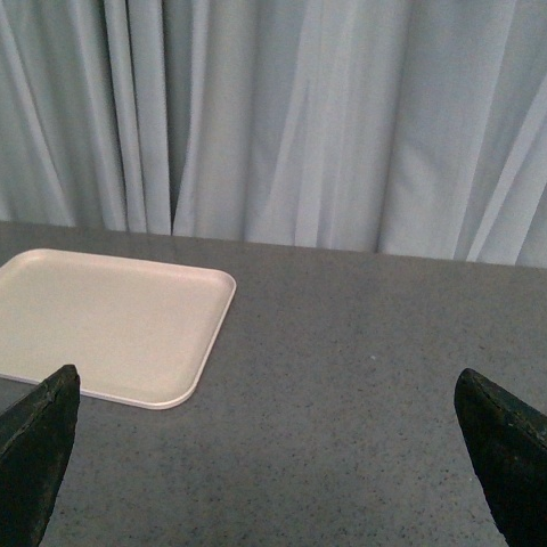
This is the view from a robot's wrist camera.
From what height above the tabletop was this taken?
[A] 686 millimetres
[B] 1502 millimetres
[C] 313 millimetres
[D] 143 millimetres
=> C
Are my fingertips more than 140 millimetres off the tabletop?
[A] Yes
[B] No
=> A
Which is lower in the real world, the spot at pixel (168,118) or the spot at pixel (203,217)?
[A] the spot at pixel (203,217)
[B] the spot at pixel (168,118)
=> A
